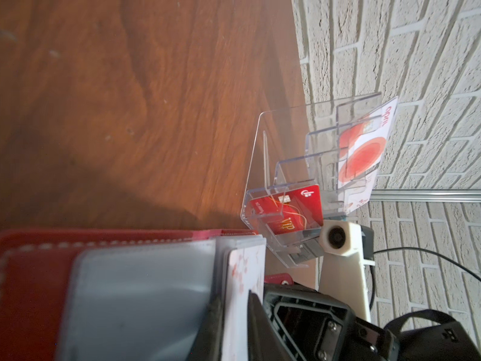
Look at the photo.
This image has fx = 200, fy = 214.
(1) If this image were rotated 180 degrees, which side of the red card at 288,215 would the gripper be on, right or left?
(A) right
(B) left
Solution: A
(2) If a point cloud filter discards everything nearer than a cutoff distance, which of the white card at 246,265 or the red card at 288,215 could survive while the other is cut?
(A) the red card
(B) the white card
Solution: A
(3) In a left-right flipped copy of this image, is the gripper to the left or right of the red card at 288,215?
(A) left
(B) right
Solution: B
